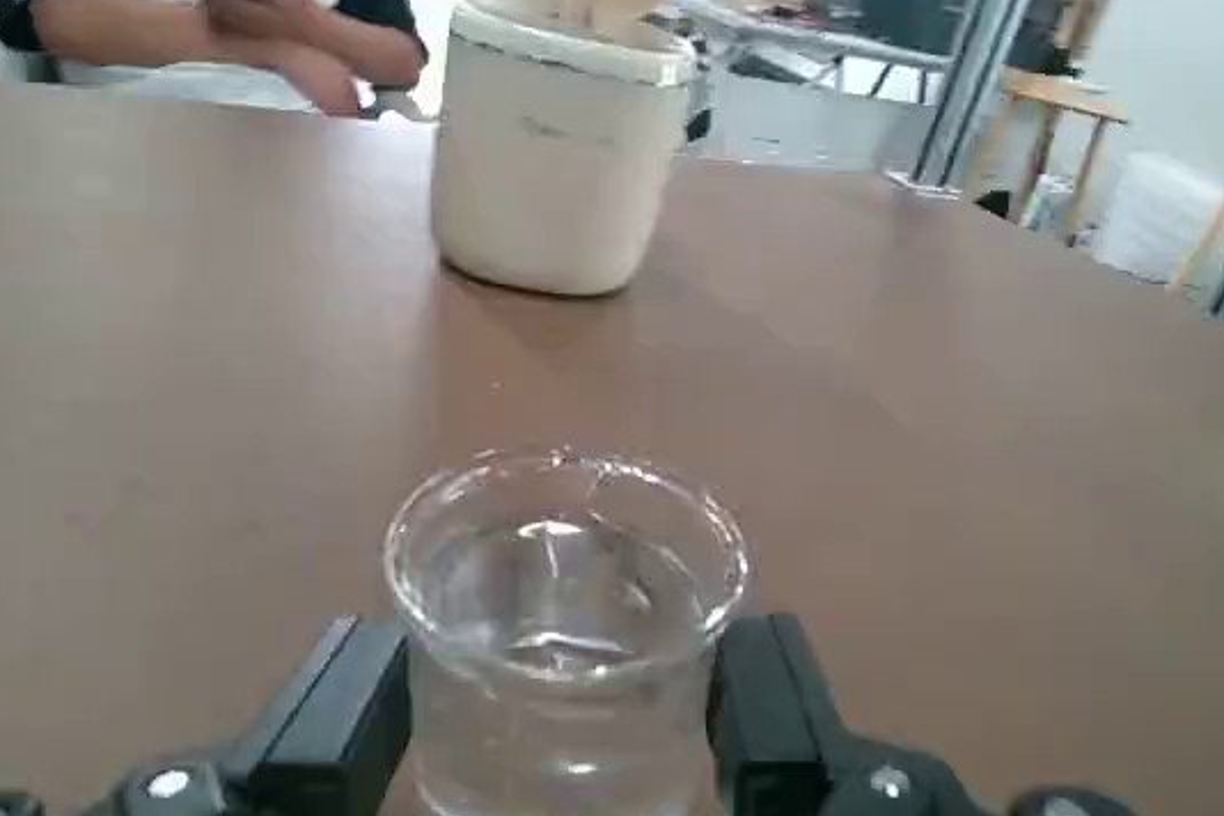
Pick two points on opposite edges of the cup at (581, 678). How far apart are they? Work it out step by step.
True span ≈ 4.3 cm
Endpoints: (411, 678), (707, 678)
Apparent span = 707 - 411 = 296 px
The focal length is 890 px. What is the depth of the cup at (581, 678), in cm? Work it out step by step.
Distance from the camera = focal length · true span / apparent span = 890 · 4.3 / 296 = 12.9 cm
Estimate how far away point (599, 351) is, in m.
0.442
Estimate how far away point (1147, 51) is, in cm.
394.3
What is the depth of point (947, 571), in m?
0.340
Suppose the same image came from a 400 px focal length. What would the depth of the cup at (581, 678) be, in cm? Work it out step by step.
Distance from the camera = focal length · true span / apparent span = 400 · 4.3 / 296 = 5.8 cm
